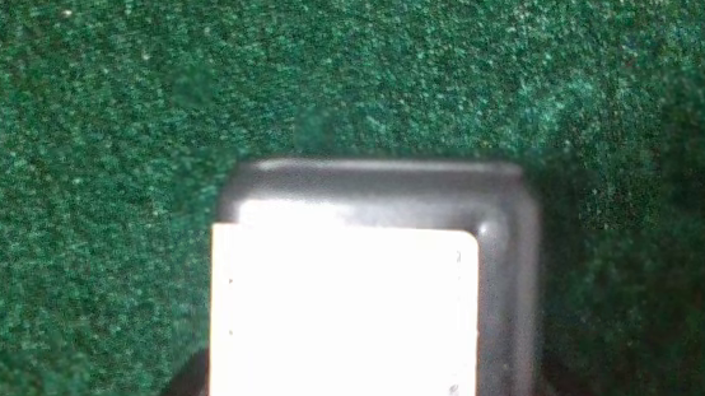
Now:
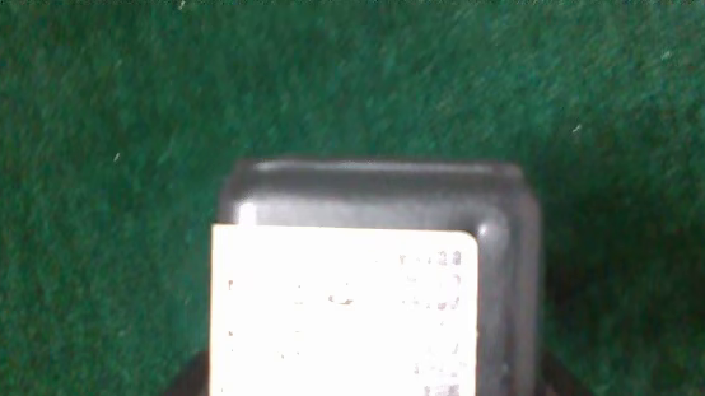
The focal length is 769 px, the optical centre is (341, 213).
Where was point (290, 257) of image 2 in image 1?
moved
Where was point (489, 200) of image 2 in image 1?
moved
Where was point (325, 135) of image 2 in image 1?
out of view
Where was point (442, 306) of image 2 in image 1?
moved
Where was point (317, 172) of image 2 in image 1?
moved
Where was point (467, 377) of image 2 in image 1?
moved
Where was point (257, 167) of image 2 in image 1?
moved
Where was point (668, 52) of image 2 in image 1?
out of view
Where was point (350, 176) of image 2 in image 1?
moved
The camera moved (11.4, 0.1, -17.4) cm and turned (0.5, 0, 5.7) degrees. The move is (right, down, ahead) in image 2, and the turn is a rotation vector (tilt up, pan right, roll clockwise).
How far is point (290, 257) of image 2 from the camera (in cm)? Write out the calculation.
Match in image 1: it moved, so can't triangulate
Estimated depth ≈ 9.1 cm
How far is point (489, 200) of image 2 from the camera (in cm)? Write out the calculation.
Match in image 1: it moved, so can't triangulate
Estimated depth ≈ 9.1 cm
